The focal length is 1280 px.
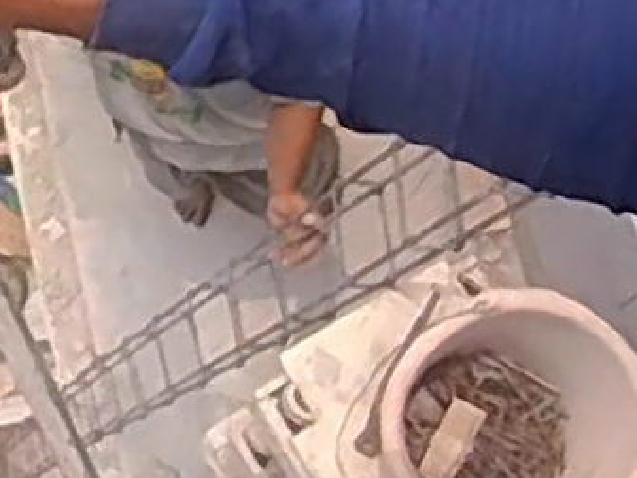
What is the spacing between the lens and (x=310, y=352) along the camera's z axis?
5.096 ft

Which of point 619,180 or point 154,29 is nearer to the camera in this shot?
point 154,29

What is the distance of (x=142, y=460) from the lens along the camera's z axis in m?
2.61

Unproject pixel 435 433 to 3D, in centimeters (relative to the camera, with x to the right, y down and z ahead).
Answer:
(13.3, 22.2, 147.1)

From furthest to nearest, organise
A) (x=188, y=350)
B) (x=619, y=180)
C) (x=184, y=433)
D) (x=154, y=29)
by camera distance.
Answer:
(x=184, y=433)
(x=188, y=350)
(x=619, y=180)
(x=154, y=29)

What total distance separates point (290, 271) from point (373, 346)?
0.30 metres

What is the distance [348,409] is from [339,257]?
0.29 m

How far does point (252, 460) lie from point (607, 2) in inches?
58.82

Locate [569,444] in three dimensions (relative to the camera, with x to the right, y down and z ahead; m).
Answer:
(0.292, 0.240, 1.510)

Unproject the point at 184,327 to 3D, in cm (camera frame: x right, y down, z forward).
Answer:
(-23.2, 15.3, 219.9)

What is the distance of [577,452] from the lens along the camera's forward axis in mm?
1509

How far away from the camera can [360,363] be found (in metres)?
1.54

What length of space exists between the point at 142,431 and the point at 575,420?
4.288ft

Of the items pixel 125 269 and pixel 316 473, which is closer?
pixel 316 473

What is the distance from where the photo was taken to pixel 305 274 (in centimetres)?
179.9

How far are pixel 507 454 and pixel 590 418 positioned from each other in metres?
0.11

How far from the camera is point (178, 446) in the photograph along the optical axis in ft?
8.51

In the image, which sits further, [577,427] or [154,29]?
[577,427]

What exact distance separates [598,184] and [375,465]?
1.07 m

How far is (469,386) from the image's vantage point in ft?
5.00

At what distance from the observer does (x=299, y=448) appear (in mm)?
1531

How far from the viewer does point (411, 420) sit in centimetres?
149.9

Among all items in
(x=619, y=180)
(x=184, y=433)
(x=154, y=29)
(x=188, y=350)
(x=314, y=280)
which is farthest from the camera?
(x=184, y=433)
